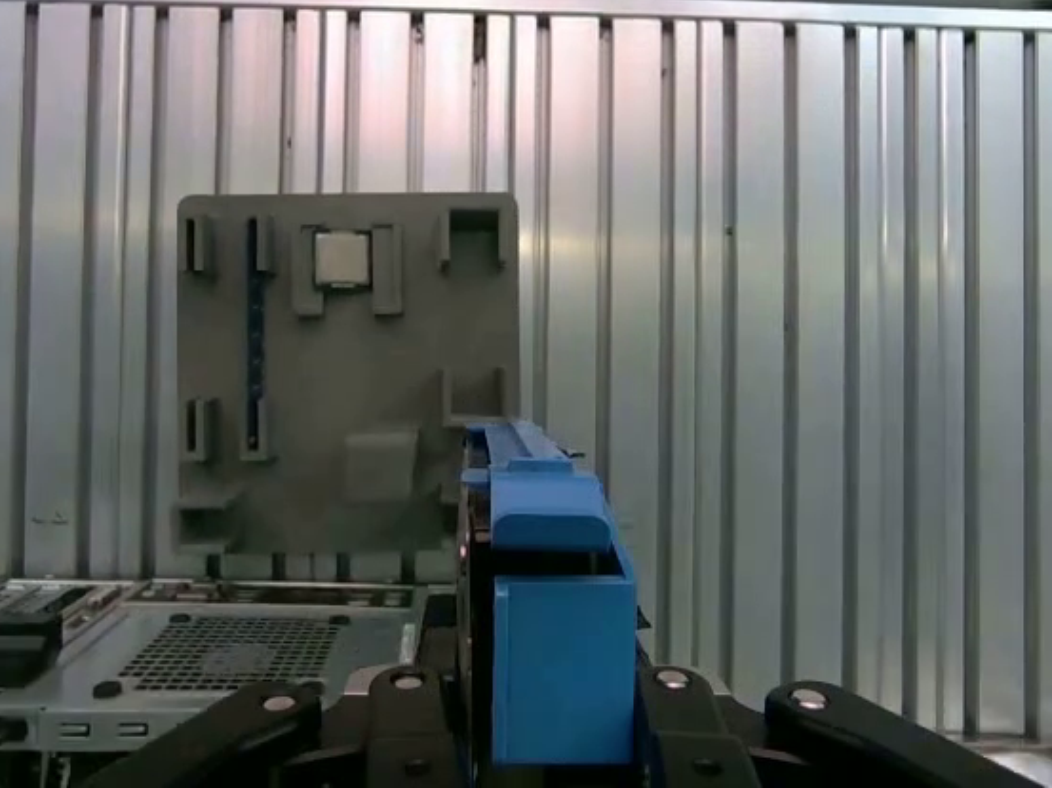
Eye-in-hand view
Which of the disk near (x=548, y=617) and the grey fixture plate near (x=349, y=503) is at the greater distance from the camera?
grey fixture plate
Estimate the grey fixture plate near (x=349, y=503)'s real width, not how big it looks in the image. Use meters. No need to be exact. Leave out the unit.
0.21
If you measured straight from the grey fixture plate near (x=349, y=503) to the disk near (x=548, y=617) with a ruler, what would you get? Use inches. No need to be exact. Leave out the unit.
14
